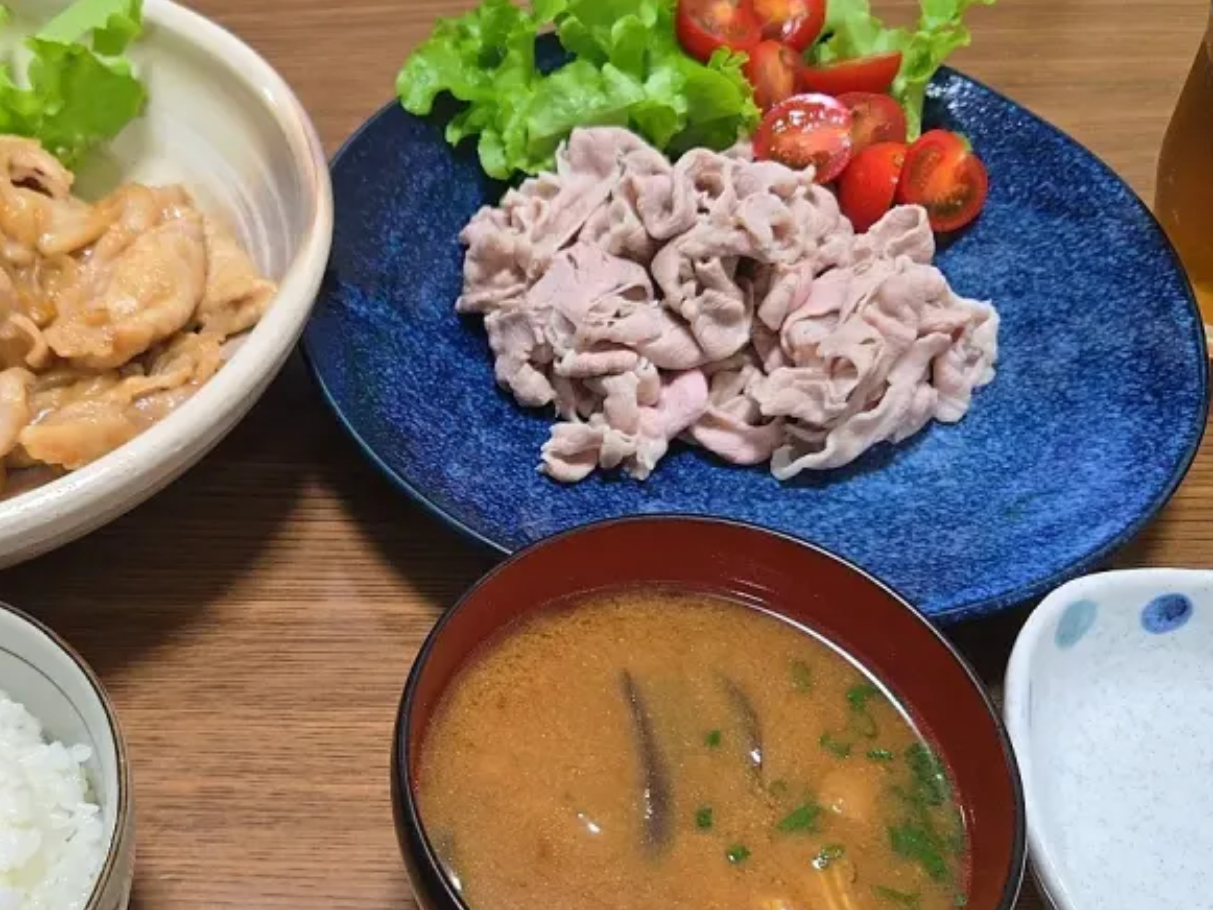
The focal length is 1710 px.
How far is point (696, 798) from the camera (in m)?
0.32
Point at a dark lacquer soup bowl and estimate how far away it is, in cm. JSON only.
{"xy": [836, 623], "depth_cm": 33.3}
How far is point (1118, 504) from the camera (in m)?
0.39
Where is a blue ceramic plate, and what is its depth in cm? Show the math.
Position in the image: (875, 512)
Endpoints: (305, 343), (1207, 399)
Span in the image = sqrt((1207 - 305)^2 + (399 - 343)^2) = 904 px
Physical span: about 22.6 cm
Distance from the camera = focal length * physical span / span in the image = 1710 * 22.6 / 904 = 42.8 cm
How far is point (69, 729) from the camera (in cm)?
32.8
